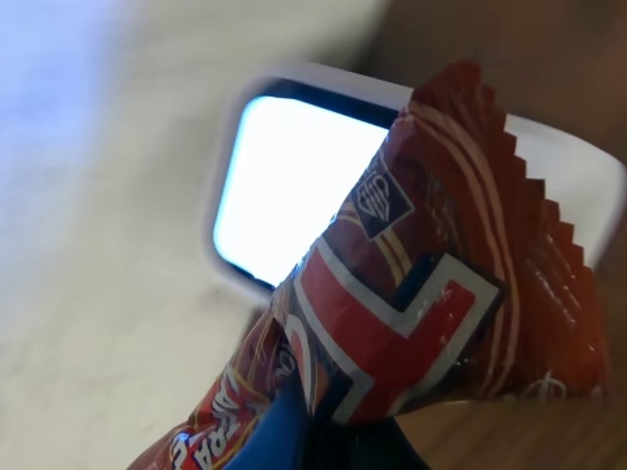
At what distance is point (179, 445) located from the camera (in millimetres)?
104

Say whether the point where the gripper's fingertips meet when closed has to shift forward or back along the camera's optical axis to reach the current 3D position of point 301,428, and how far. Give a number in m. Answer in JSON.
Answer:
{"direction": "back", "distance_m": 0.027}

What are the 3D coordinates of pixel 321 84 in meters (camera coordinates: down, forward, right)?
(-0.051, 0.143, 0.003)

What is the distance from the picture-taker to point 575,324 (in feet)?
0.228

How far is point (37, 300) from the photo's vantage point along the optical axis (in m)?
0.205

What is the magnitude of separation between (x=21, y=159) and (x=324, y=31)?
0.489ft

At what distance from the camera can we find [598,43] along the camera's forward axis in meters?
0.156

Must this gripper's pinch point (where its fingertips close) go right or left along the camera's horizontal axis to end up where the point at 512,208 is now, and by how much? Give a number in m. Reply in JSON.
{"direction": "right", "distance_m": 0.032}

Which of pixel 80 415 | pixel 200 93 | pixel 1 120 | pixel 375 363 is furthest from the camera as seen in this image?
pixel 80 415

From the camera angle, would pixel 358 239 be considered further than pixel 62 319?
No

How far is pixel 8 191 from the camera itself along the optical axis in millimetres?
173

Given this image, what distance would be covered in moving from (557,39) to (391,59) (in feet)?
0.269

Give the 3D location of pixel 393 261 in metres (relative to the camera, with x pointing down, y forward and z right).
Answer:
(0.004, 0.071, 0.013)

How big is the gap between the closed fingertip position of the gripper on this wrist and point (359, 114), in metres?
0.086

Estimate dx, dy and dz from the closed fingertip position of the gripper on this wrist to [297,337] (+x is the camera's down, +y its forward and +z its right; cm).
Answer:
(-1.5, -1.5, -0.4)

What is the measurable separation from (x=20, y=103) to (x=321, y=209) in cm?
11.9

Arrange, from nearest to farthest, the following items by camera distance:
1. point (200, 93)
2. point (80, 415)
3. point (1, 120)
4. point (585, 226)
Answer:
point (585, 226), point (1, 120), point (200, 93), point (80, 415)

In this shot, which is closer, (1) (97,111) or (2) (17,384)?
(1) (97,111)

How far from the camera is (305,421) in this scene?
0.232 ft

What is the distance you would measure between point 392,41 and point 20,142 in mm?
180

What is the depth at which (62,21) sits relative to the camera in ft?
0.501

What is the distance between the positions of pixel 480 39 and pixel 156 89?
14.6 centimetres

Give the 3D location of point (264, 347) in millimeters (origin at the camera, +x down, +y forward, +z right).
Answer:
(25, 93, -11)

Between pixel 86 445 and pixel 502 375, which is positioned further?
pixel 86 445

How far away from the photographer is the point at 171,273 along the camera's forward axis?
0.795 ft

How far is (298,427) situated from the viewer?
0.068 m

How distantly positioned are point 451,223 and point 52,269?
0.196 meters
